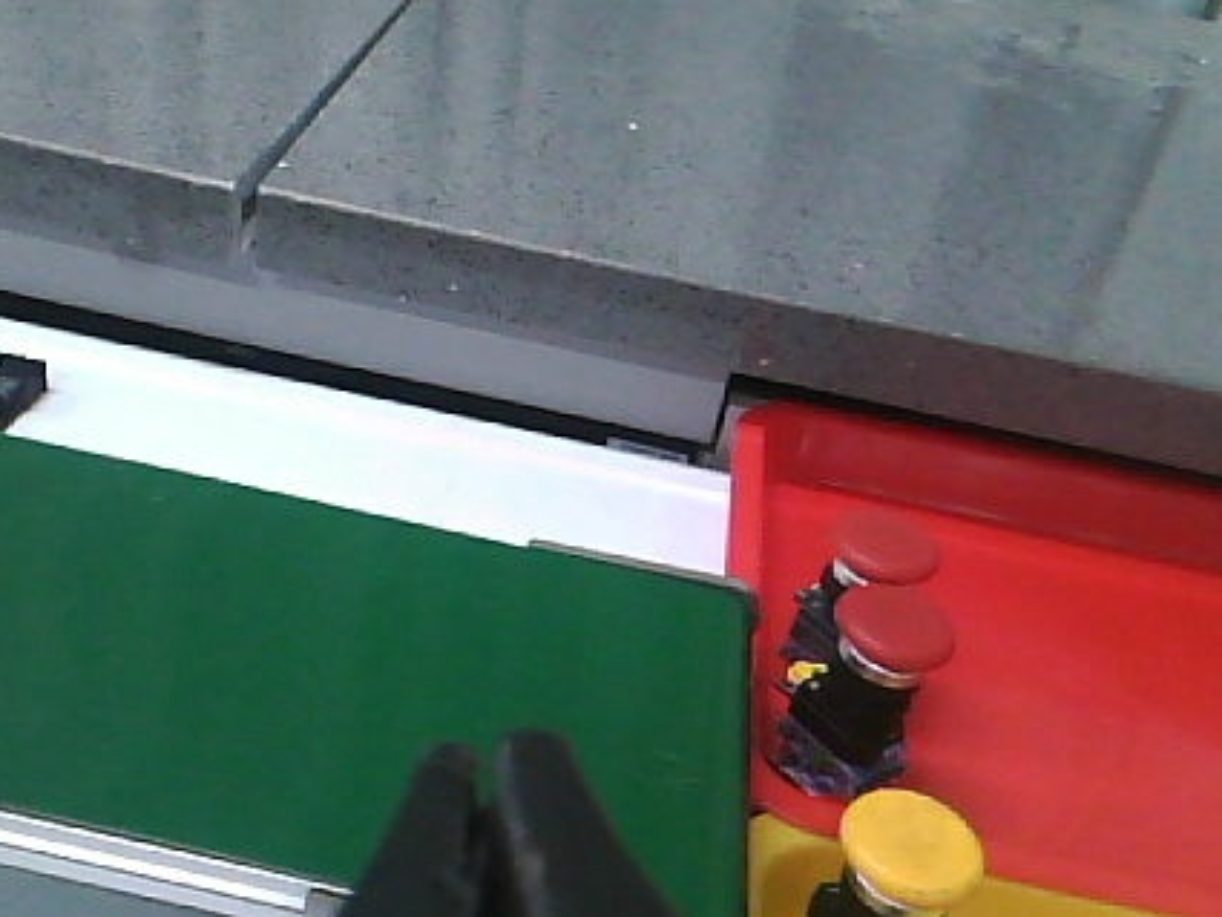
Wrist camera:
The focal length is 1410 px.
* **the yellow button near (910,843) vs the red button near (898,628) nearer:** the yellow button
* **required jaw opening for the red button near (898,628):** 3.5 centimetres
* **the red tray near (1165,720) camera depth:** 53.9 centimetres
